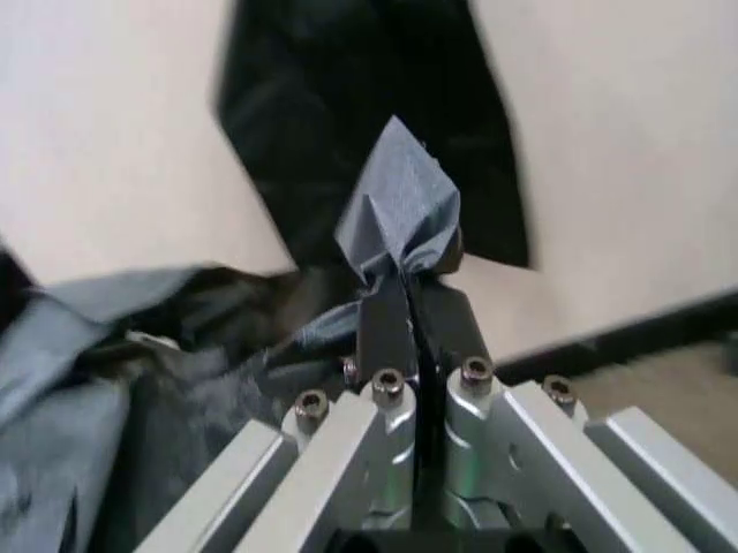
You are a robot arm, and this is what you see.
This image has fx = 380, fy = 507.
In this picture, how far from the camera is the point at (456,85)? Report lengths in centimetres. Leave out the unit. 34.1
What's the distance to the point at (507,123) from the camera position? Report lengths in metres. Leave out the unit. 0.341
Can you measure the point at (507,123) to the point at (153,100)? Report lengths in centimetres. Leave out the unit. 41.4
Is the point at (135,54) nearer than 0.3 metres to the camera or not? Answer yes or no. No.
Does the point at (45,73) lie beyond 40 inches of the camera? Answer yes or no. No.
